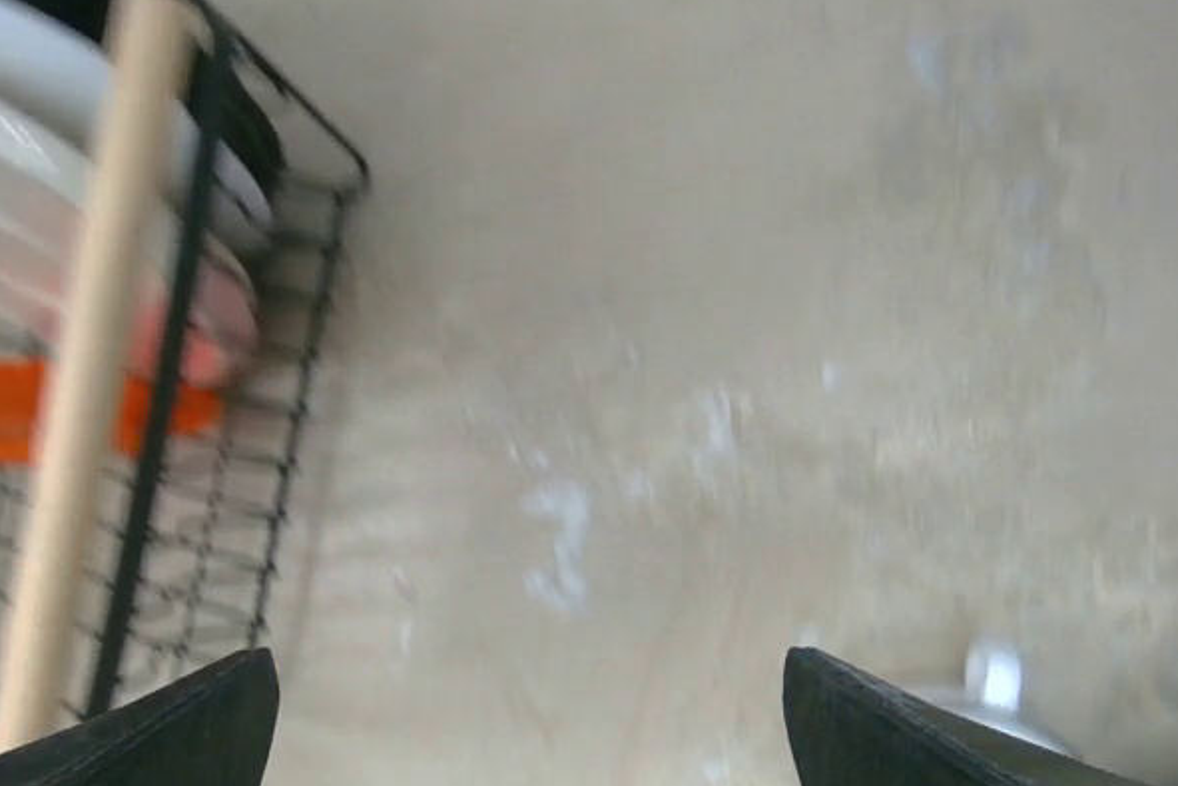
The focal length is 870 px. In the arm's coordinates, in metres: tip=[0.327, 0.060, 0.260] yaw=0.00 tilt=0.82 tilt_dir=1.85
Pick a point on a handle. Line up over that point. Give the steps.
Handle: at (150, 24)
Where the gripper would land: (687, 550)
Gap right in the image ≈ -0.124 m
Gap up in the image ≈ 0.158 m
Image right, in the arm's axes = (cos(yaw), sin(yaw)) = (cos(0.00), sin(0.00)) = (1.000, 0.000)
Image up, in the arm's axes = (-sin(yaw), cos(yaw)) = (0.000, 1.000)
Move = gap right · image right + gap up · image up = -0.124 · (1.000, 0.000) + 0.158 · (0.000, 1.000) = (-0.124, 0.158) m
Target = tip + move = (0.327, 0.060) + (-0.124, 0.158) = (0.203, 0.218) m
Distance to move = √((-0.124)² + 0.158²) = 0.201 m
Lined up before the move (within 0.02 m)? 0.201 ≥ 0.02, so no
